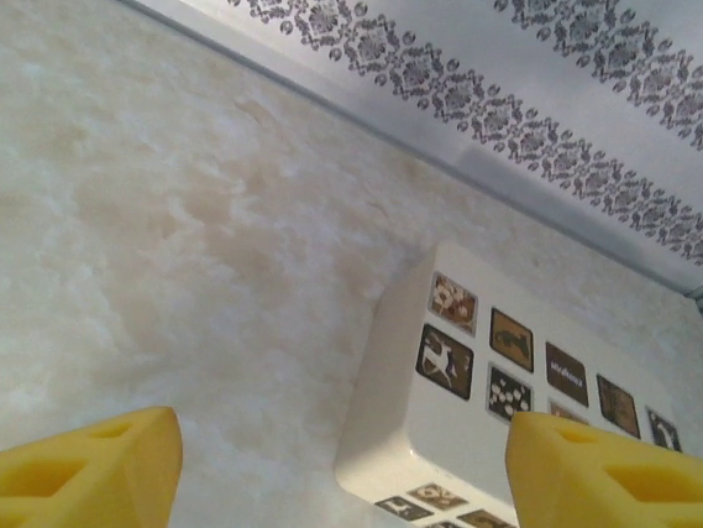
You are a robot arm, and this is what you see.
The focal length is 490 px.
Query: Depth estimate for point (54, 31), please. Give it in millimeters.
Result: 399 mm
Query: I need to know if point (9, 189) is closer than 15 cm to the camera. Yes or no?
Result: no
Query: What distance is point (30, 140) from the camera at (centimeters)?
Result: 33.1 cm
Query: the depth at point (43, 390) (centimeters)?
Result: 25.4 cm
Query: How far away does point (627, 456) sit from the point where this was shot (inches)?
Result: 2.9 in
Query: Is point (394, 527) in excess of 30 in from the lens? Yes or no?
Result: no
